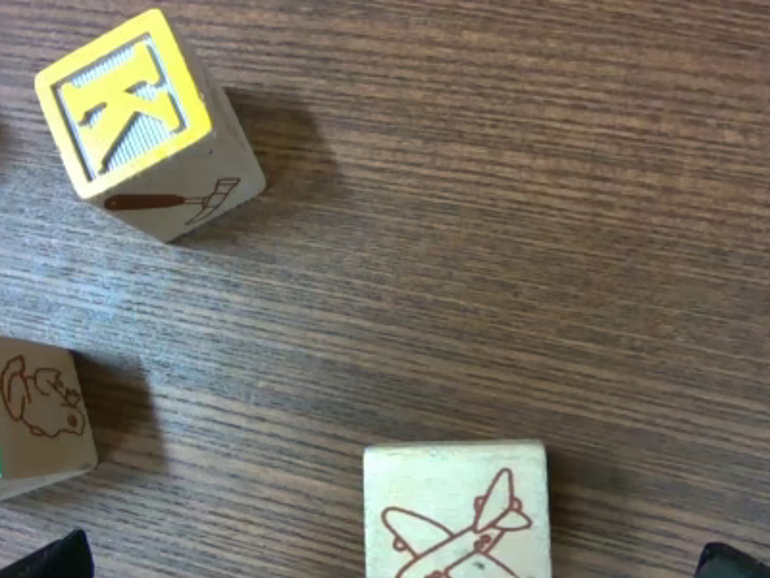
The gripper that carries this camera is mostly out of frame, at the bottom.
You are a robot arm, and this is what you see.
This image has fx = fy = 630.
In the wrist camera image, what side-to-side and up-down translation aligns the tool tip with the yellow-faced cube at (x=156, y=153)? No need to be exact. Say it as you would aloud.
left forty-four millimetres, up fifty-five millimetres
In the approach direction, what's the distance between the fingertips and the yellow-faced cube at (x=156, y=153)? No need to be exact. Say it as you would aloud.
forty-eight millimetres
